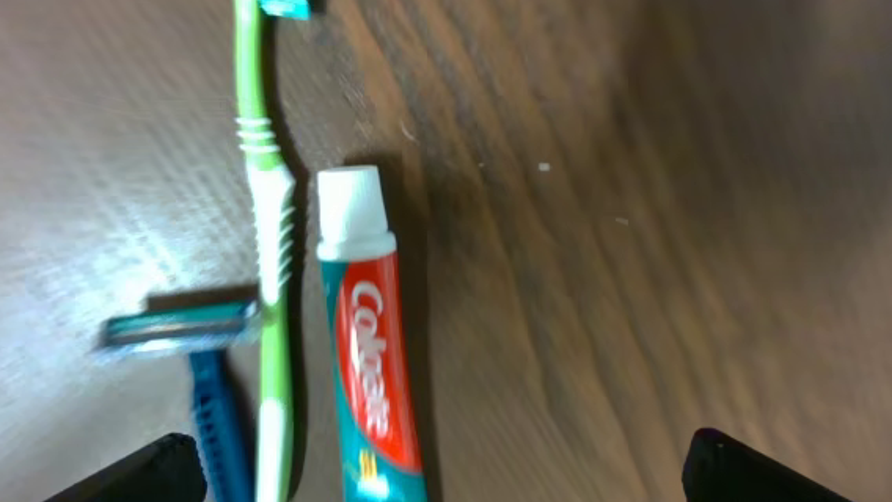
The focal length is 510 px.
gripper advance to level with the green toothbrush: 6 centimetres
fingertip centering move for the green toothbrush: 4 centimetres to the left and 3 centimetres up
